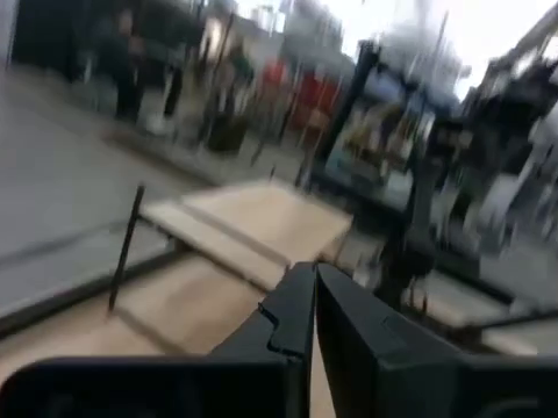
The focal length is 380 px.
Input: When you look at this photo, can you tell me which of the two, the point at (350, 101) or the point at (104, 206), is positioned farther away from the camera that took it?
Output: the point at (104, 206)
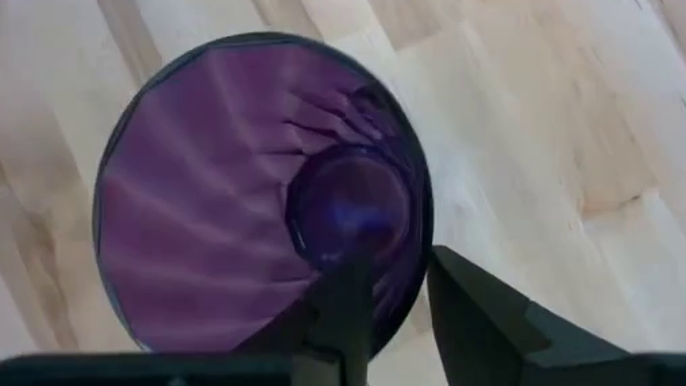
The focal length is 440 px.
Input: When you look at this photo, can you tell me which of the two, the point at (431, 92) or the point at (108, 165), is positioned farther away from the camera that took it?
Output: the point at (431, 92)
